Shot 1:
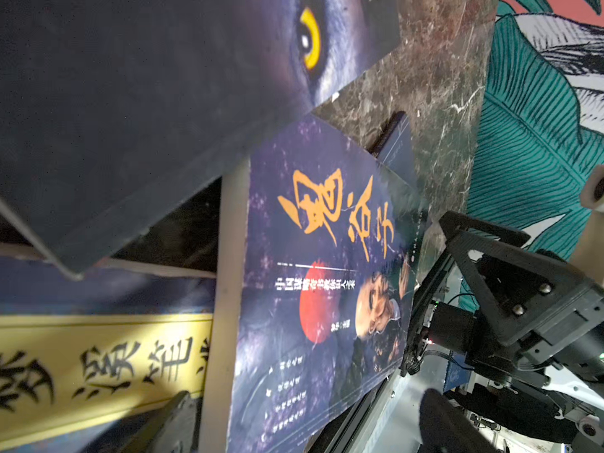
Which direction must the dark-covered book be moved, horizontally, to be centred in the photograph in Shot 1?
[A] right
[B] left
[A] right
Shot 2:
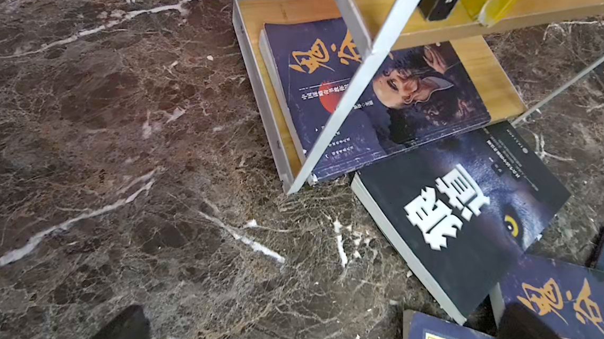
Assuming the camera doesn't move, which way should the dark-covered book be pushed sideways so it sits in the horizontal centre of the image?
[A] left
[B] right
[A] left
